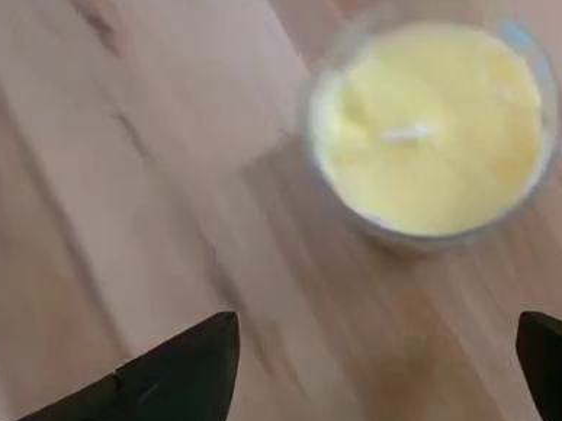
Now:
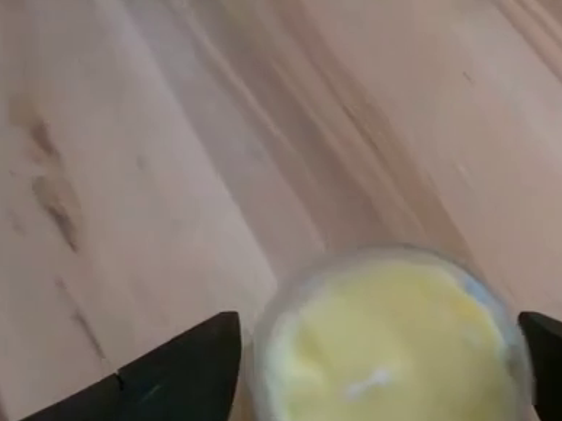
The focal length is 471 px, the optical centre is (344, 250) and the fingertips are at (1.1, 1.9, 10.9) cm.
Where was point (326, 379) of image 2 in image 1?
[367, 134]
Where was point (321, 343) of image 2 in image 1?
[363, 101]
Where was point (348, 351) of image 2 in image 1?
[388, 108]
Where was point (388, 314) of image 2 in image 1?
[428, 75]
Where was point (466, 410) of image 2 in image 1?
[497, 160]
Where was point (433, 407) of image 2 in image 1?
[466, 158]
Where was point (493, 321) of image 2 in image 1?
[531, 77]
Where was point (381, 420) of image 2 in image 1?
[417, 169]
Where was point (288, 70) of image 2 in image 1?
out of view
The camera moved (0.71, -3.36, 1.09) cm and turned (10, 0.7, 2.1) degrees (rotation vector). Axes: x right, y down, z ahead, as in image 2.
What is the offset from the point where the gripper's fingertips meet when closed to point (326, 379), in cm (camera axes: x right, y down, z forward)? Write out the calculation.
Match in image 1: (367, 134)
Lens distortion: small
Without the rotation = (367, 134) rotated by (-10, -0.7, -2.1) degrees = (358, 218)
Parallax in y = 218 - 379 = -161 px
Pixels from centre = 218 - 250 = -32 px
Depth = (focal length * move down - pixels from centre * move ahead) / parallax = (471 * (-3.36) - (-32) * 1.09) / (-161) = (-1582.56 - (-34.88)) / (-161) = -1547.68 / (-161) = 9.6 cm
Right of the camera = (x - centre x) * depth / focal length = (326 - 344) * 9.6 / 471 = -0.4 cm
Down from the camera = (y - centre y) * depth / focal length = (379 - 250) * 9.6 / 471 = 2.6 cm
From the fingertips = (right, down, depth) - fingertips = (-0.4, 2.6, 9.6) - (1.1, 1.9, 10.9) = (-1.5, 0.7, -1.3) cm
Between the fingers? yes
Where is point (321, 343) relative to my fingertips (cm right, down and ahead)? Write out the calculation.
Match in image 1: (363, 101)
Lens distortion: small
Without the rotation = (363, 101) rotated by (-10, -0.7, -2.1) degrees = (353, 187)
Parallax in y = 187 - 343 = -156 px
Pixels from centre = 187 - 250 = -63 px
Depth = (focal length * move down - pixels from centre * move ahead) / parallax = (471 * (-3.36) - (-63) * 1.09) / (-156) = (-1582.56 - (-68.67)) / (-156) = -1513.89 / (-156) = 9.7 cm
Right of the camera = (x - centre x) * depth / focal length = (321 - 344) * 9.7 / 471 = -0.5 cm
Down from the camera = (y - centre y) * depth / focal length = (343 - 250) * 9.7 / 471 = 1.9 cm
From the fingertips = (right, down, depth) - fingertips = (-0.5, 1.9, 9.7) - (1.1, 1.9, 10.9) = (-1.6, 0.0, -1.2) cm
Between the fingers? yes
